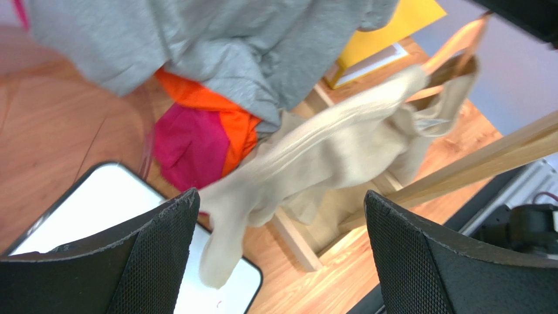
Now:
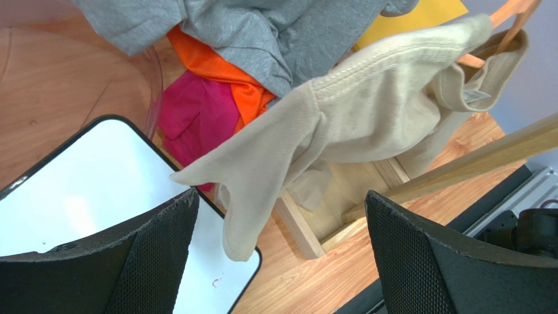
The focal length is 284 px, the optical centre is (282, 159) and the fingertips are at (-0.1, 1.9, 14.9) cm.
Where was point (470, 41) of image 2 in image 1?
[407, 92]
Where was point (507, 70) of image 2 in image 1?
[462, 94]
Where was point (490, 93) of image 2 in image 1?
[447, 117]
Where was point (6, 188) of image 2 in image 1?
[24, 233]
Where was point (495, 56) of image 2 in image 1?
[452, 80]
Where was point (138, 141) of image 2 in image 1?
[133, 181]
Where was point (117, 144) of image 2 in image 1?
[114, 186]
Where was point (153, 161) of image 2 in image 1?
[149, 196]
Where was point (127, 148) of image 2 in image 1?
[123, 189]
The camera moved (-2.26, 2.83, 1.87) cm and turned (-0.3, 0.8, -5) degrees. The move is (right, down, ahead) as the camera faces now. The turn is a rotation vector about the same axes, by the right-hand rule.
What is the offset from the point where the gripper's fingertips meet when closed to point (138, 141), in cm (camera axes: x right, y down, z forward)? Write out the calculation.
Match in image 1: (133, 181)
Lens distortion: small
Without the rotation = (133, 181) rotated by (0.3, -0.8, 5) degrees = (127, 166)
Shift in y = 166 - 141 = 25 px
Pixels from centre = 166 - 159 = 7 px
Depth = (focal length * move down - pixels from centre * move ahead) / shift = (284 * 2.83 - 7 * 1.87) / 25 = (803.72 - 13.09) / 25 = 790.63 / 25 = 31.6 cm
Right of the camera ≈ -16.2 cm
Down from the camera ≈ -2.1 cm
From the fingertips = (right, down, depth) - fingertips = (-16.2, -2.1, 31.6) - (-0.1, 1.9, 14.9) = (-16.1, -4.0, 16.7) cm
Between the fingers? no
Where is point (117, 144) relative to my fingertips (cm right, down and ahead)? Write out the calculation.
Match in image 1: (114, 186)
Lens distortion: small
Without the rotation = (114, 186) rotated by (0.3, -0.8, 5) degrees = (107, 170)
Shift in y = 170 - 144 = 26 px
Pixels from centre = 170 - 159 = 11 px
Depth = (focal length * move down - pixels from centre * move ahead) / shift = (284 * 2.83 - 11 * 1.87) / 26 = (803.72 - 20.57) / 26 = 783.15 / 26 = 30.1 cm
Right of the camera ≈ -17.7 cm
Down from the camera ≈ -1.6 cm
From the fingertips = (right, down, depth) - fingertips = (-17.7, -1.6, 30.1) - (-0.1, 1.9, 14.9) = (-17.6, -3.5, 15.2) cm
Between the fingers? no
